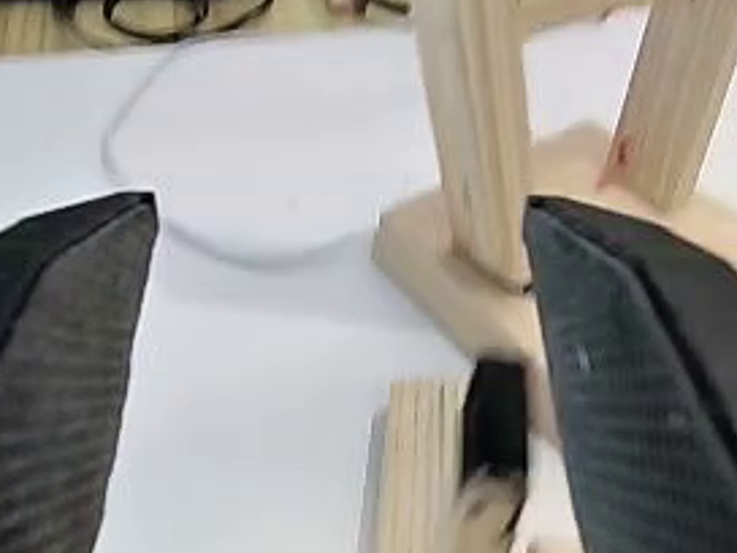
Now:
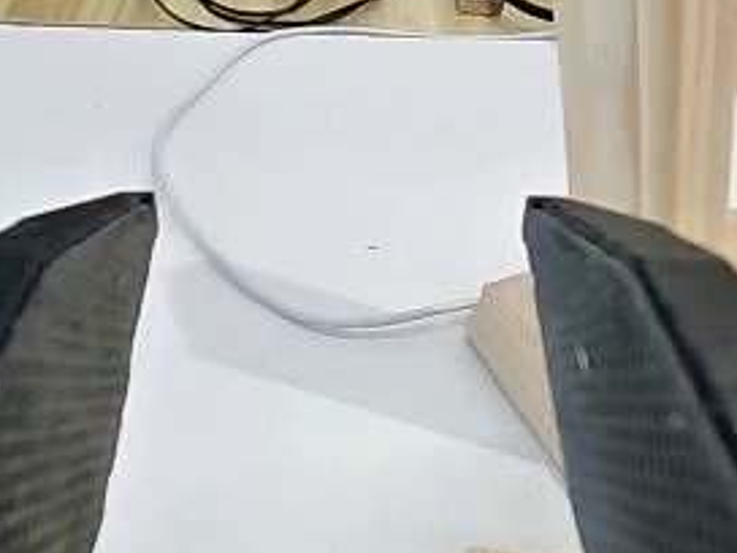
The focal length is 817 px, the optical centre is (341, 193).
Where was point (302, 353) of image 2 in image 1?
[249, 282]
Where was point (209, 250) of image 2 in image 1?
[163, 218]
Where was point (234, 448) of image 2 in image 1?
[211, 352]
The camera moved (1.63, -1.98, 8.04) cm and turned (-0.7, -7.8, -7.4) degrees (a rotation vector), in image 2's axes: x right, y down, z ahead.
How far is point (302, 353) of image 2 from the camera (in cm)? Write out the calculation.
Same point in image 1: (249, 282)
Lens distortion: small
Without the rotation = (249, 282) rotated by (0.7, 7.8, 7.4) degrees = (350, 266)
Shift in y = 266 − 353 = -87 px
Pixels from centre = 266 − 193 = 73 px
Depth = (focal length × move down − pixels from centre × move ahead) ÷ shift = (817 × (-1.98) − 73 × 8.04) ÷ (-87) = (-1617.66 − 586.92) ÷ (-87) = -2204.58 ÷ (-87) = 25.3 cm
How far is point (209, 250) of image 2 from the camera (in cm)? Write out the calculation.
Same point in image 1: (163, 218)
Lens distortion: small
Without the rotation = (163, 218) rotated by (0.7, 7.8, 7.4) degrees = (275, 192)
Shift in x = 275 − 209 = 66 px
Pixels from centre = 275 − 341 = -66 px
Depth = (focal length × move right − pixels from centre × move ahead) ÷ shift = (817 × 1.63 − (-66) × 8.04) ÷ 66 = (1331.71 − (-530.64)) ÷ 66 = 1862.35 ÷ 66 = 28.2 cm
